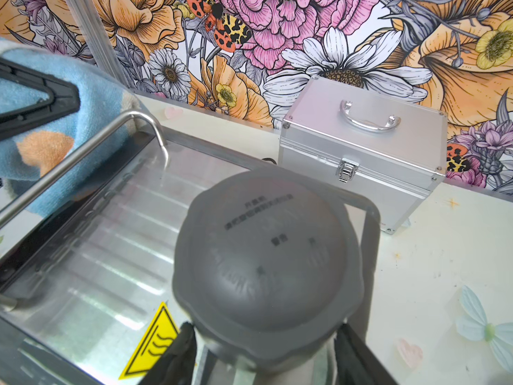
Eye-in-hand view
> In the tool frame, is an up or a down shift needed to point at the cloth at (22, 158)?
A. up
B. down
A. up
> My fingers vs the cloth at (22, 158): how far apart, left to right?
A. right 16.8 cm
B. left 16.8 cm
B. left 16.8 cm
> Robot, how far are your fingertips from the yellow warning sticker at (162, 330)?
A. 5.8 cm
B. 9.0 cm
A. 5.8 cm
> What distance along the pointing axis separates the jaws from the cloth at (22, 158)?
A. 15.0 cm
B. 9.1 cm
B. 9.1 cm
